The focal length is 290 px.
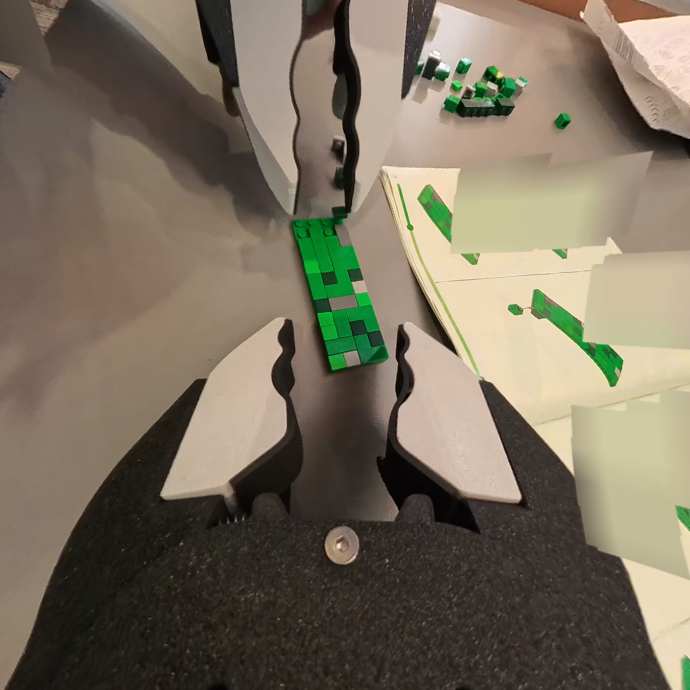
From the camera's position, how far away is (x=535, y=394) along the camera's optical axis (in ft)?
0.50

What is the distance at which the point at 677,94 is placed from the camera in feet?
0.82

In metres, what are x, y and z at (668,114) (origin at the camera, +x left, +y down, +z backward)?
(-0.303, -0.216, -0.271)

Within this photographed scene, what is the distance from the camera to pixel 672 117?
0.891 ft

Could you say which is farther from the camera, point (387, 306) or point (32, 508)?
point (387, 306)

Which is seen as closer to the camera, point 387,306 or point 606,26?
point 387,306

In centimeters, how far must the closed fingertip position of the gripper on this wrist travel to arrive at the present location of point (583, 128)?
33.9

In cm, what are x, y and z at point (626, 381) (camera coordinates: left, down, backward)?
(-16.1, 2.1, -16.6)

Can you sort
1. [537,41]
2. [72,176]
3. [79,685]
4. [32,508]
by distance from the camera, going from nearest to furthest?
[79,685] < [32,508] < [72,176] < [537,41]

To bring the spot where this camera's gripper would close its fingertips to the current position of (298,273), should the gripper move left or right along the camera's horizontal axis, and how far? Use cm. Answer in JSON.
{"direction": "left", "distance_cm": 2.7}

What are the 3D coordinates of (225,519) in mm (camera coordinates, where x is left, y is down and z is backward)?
(26, 38, -63)

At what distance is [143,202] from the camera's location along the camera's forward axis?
163 millimetres

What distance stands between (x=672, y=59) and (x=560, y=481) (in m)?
0.45

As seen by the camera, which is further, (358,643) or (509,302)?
(509,302)

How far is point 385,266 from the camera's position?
0.597 ft

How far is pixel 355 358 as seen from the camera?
0.15 meters

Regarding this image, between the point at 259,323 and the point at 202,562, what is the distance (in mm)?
118

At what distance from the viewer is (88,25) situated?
200 millimetres

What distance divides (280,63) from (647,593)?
294 mm

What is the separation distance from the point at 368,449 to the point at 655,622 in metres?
0.16

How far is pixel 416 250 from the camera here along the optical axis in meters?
0.19

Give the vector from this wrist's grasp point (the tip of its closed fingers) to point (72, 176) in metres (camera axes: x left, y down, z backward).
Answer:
(0.151, -0.083, -0.017)

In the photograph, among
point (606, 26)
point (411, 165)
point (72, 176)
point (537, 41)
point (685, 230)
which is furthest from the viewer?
point (537, 41)

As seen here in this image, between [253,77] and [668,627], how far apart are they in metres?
0.31

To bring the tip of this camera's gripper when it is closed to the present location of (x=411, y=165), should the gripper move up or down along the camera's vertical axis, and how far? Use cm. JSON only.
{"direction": "up", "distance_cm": 12.5}

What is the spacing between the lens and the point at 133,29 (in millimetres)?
207

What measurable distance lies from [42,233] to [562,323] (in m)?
0.29
